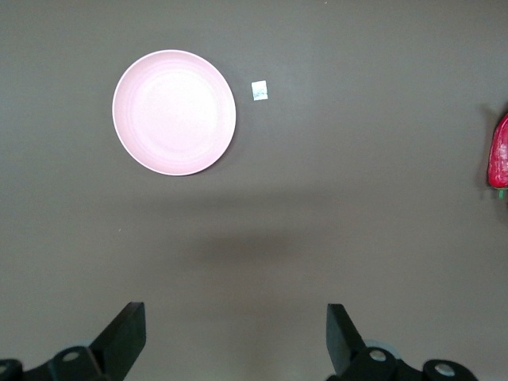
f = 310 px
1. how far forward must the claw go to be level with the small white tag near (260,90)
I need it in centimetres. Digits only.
37.4
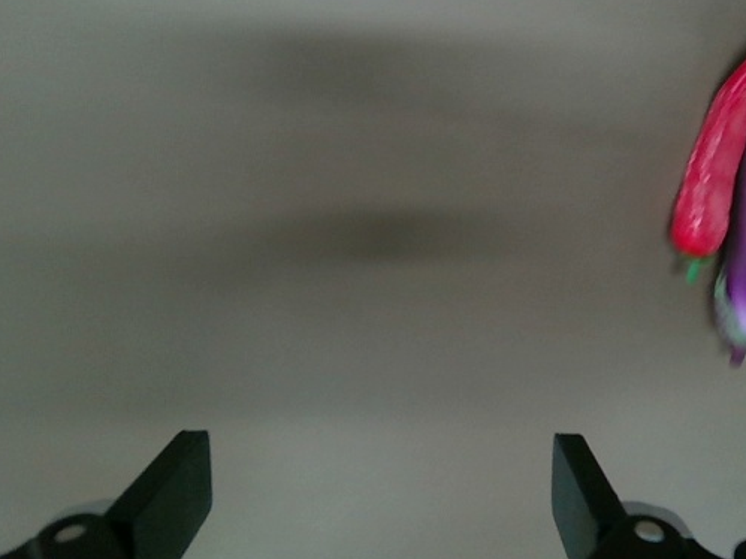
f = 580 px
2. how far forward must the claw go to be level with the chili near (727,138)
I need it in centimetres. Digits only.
19.2
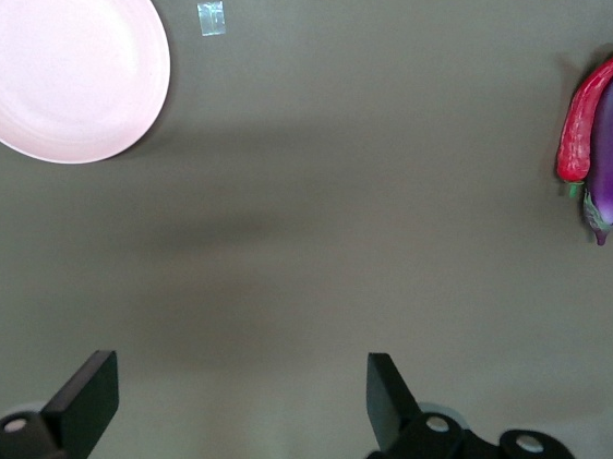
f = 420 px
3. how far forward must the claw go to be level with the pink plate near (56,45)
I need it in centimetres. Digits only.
25.2
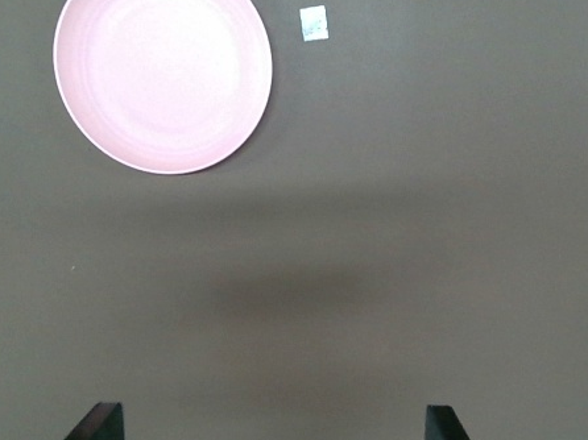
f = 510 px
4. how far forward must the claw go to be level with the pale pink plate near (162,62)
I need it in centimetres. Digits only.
33.8
